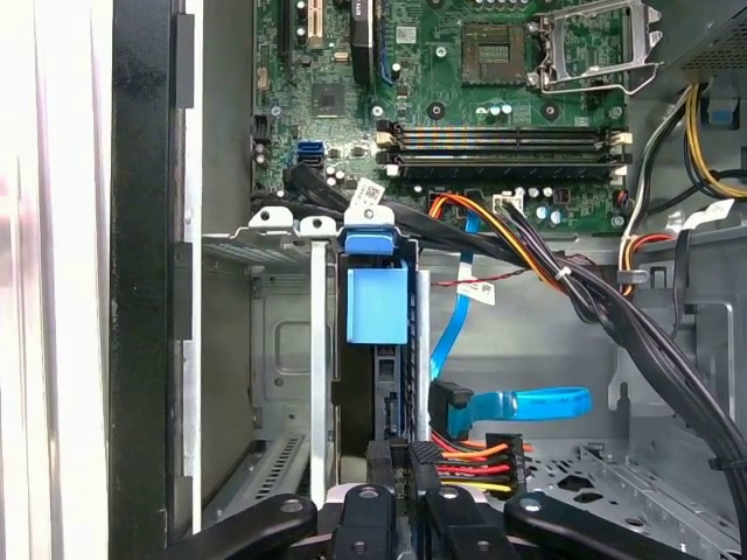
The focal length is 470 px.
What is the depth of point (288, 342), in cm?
31.5
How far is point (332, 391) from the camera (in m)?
0.166
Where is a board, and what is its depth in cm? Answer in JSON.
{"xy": [312, 99], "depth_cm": 30.4}
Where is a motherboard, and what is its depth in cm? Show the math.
Location: (413, 96)
Endpoints: (253, 117), (625, 117)
Span in pixels = 625 - 253 = 372 px
True span ≈ 24.3 cm
Distance = focal length · true span / span in pixels = 470 · 24.3 / 372 = 30.7 cm
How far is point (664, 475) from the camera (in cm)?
26.9
